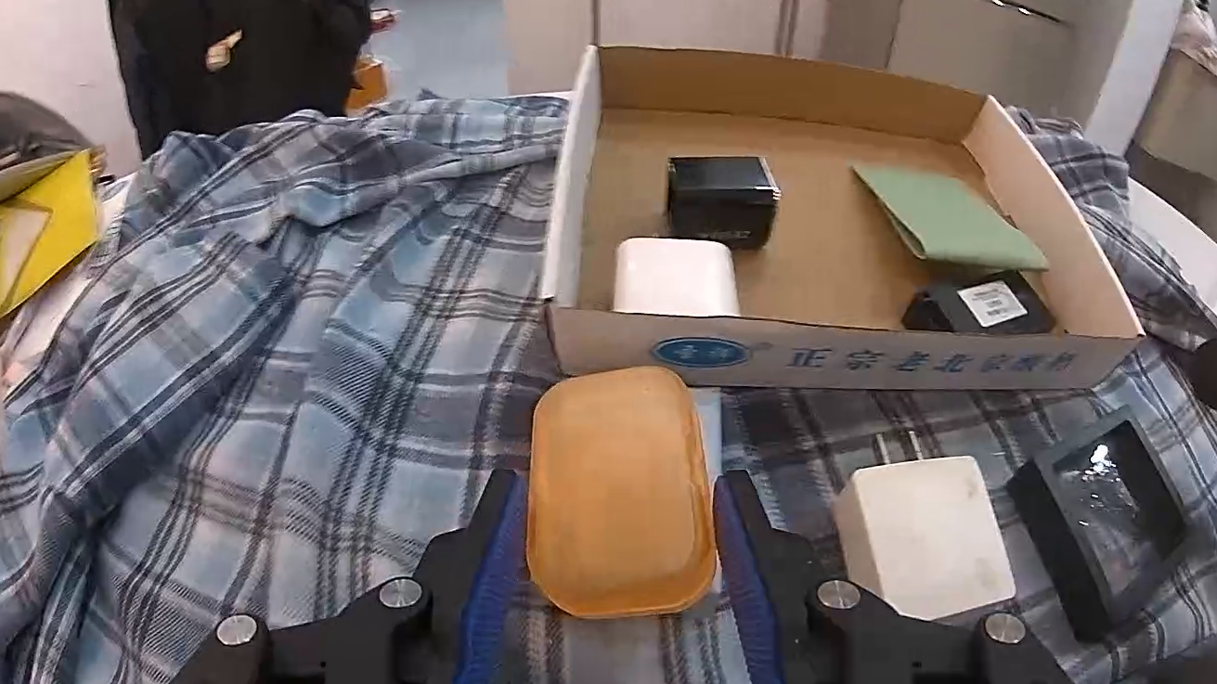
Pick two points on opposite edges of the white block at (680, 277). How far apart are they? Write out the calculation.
Real size ≈ 4.1 cm
Edge pixels: (614, 274), (735, 280)
Apparent size = √((735 − 614)² + (280 − 274)²) = 121 px
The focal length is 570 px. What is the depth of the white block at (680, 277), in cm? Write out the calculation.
Depth = focal length × real size ÷ apparent size = 570 × 4.1 ÷ 121 = 19.3 cm
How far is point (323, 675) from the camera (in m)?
0.06
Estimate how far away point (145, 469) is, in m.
0.15
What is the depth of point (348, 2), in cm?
102.6
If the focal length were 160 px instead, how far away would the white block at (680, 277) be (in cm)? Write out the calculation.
Depth = focal length × real size ÷ apparent size = 160 × 4.1 ÷ 121 = 5.4 cm
